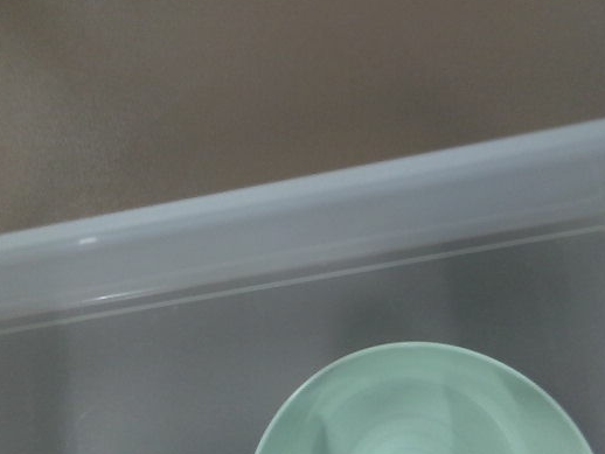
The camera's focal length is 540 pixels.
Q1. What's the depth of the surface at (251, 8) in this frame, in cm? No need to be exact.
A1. 26 centimeters

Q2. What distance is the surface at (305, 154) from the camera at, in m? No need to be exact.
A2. 0.25 meters

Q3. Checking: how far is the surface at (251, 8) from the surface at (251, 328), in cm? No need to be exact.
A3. 15 centimeters

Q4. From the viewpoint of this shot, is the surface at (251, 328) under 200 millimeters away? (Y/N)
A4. N

